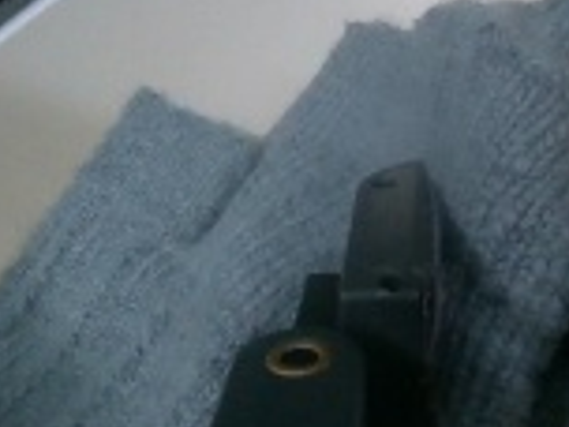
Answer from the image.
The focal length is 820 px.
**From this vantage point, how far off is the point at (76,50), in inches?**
Around 8.7 in.

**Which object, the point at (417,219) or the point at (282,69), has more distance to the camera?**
The point at (282,69).

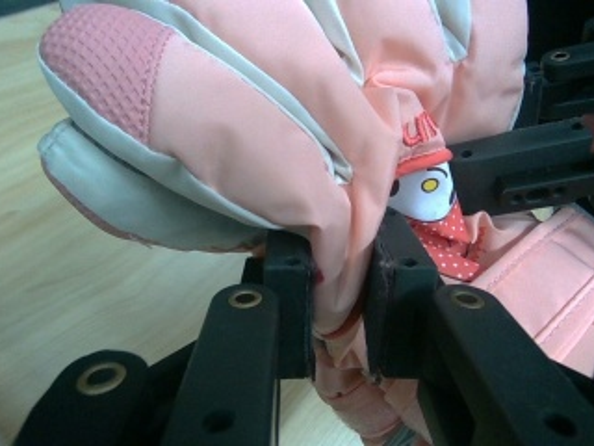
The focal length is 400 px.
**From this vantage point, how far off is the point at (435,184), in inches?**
Around 3.7 in.

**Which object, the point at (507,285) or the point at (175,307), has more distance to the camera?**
The point at (175,307).

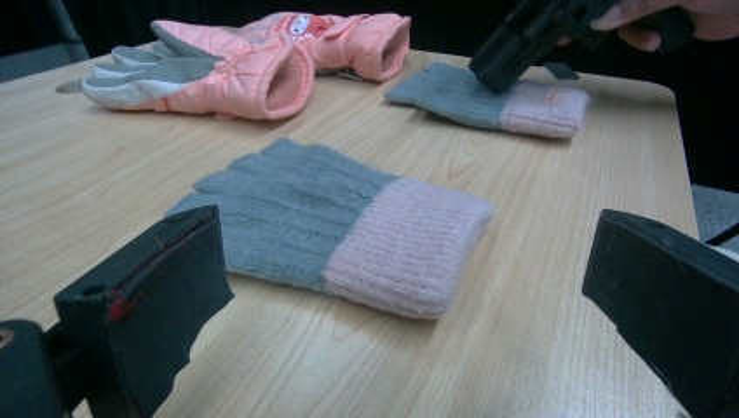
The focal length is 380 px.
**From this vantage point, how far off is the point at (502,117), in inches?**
Around 10.7 in.

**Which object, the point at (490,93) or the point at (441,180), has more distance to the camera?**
The point at (490,93).

